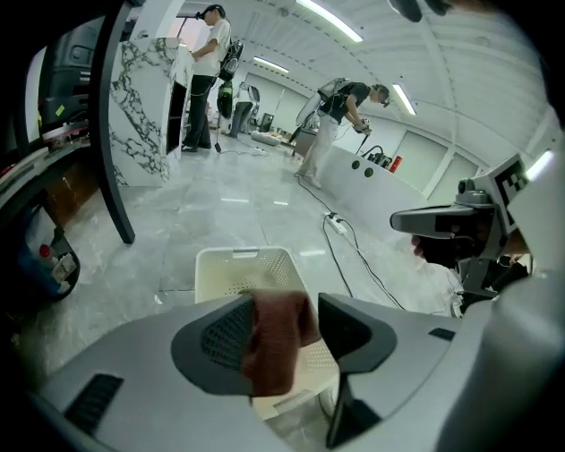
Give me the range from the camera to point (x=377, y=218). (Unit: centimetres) 121.1 cm.
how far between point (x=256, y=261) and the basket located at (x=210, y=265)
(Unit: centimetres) 12.7 cm.
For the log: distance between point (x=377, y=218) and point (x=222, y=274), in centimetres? 143.9 cm.
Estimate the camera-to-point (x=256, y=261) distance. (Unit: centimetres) 38.3 cm.
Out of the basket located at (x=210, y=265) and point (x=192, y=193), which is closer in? The basket located at (x=210, y=265).
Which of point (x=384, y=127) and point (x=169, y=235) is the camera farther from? Point (x=384, y=127).
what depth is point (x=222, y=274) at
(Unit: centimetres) 35.1 cm.
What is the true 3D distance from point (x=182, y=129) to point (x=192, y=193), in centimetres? 60.1 cm.
